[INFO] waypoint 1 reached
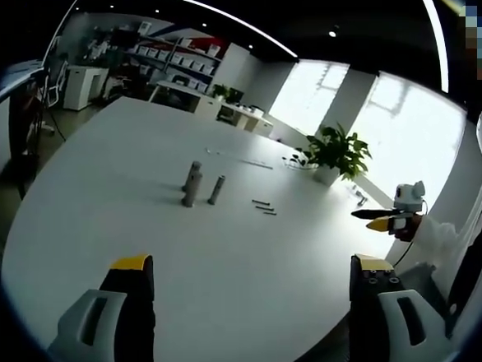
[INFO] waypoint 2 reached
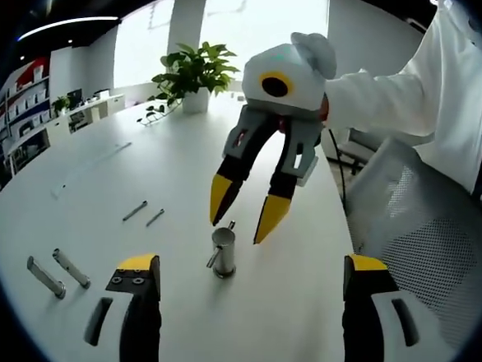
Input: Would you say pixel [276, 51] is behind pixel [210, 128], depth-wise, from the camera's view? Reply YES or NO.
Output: NO
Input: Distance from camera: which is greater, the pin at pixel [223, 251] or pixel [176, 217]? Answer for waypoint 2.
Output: pixel [176, 217]
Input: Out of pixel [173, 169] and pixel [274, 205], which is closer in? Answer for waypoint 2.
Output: pixel [274, 205]
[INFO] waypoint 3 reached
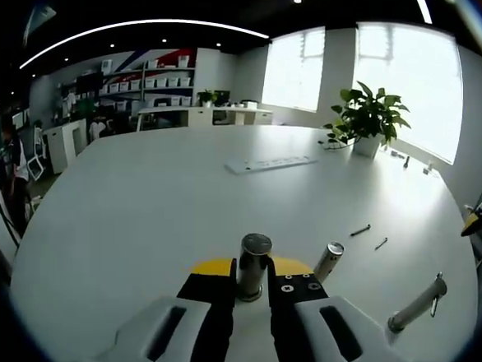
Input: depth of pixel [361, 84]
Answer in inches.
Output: approximately 22.9 inches
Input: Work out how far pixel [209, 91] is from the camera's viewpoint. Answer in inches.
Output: approximately 112.3 inches
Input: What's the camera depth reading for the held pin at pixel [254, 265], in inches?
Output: approximately 4.0 inches
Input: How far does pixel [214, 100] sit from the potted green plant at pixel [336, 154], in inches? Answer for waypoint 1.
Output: approximately 97.3 inches
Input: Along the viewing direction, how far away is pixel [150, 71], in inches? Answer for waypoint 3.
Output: approximately 141.5 inches
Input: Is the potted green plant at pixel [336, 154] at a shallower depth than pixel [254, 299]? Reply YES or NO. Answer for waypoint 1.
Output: NO
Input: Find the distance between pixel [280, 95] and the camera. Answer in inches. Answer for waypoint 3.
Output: approximately 134.2 inches
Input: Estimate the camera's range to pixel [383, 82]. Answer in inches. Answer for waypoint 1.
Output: approximately 70.9 inches
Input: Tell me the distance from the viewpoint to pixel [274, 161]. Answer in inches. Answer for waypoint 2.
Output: approximately 16.0 inches
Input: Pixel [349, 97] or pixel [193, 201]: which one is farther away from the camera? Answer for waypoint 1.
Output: pixel [349, 97]
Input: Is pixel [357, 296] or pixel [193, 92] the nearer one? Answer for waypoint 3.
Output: pixel [357, 296]
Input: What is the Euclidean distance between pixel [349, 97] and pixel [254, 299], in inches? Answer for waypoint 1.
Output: approximately 127.9 inches
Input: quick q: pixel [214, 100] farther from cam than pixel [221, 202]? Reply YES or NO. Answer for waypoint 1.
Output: YES
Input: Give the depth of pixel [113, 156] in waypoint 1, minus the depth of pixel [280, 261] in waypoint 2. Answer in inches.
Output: 5.0 inches
